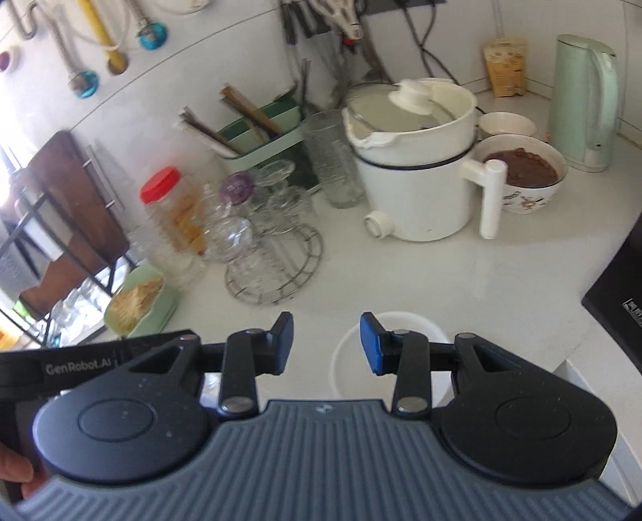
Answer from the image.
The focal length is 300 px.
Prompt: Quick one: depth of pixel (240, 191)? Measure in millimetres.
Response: 412

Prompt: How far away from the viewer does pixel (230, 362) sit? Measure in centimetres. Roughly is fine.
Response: 7

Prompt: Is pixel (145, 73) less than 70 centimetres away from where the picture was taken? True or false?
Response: True.

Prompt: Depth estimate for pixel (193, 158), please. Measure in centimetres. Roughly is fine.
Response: 53

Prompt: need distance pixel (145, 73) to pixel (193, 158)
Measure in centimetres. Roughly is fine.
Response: 20

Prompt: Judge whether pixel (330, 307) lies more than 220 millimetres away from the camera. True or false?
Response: True.

